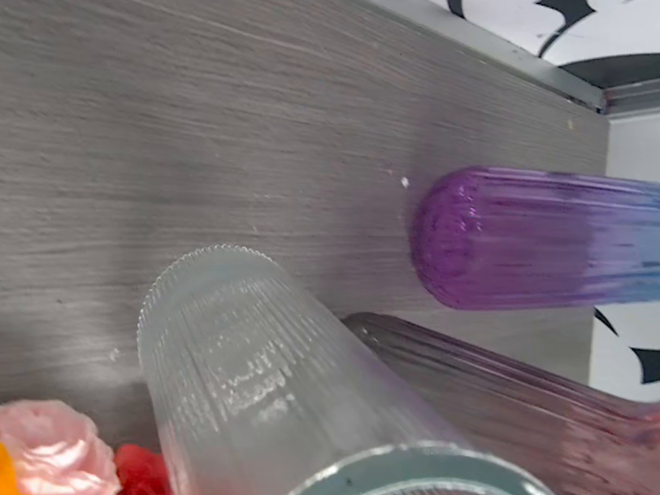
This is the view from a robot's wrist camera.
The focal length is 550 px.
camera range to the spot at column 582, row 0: 523 millimetres
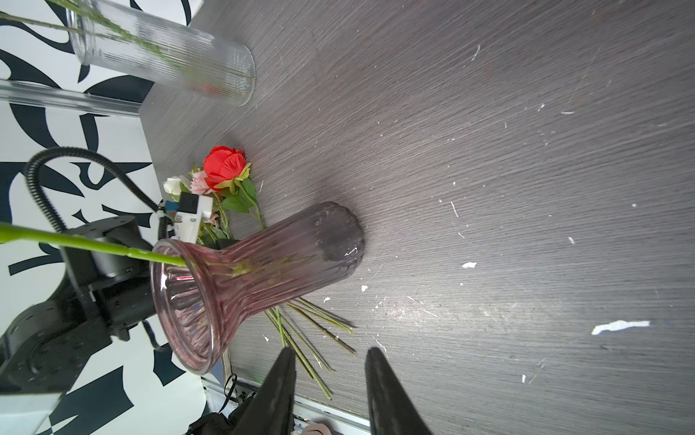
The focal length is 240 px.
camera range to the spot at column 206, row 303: 154 millimetres
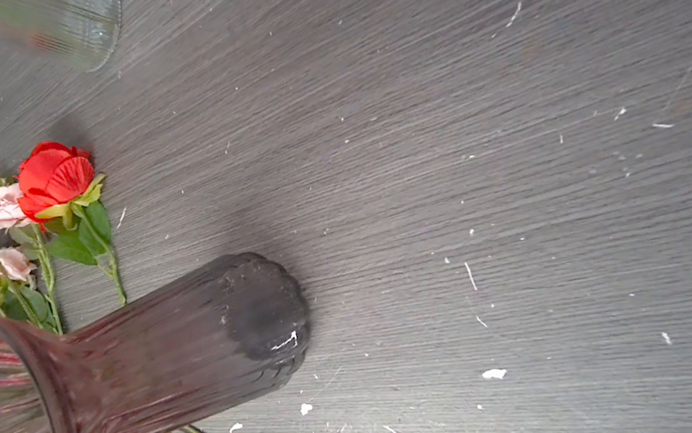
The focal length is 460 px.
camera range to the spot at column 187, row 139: 376 millimetres
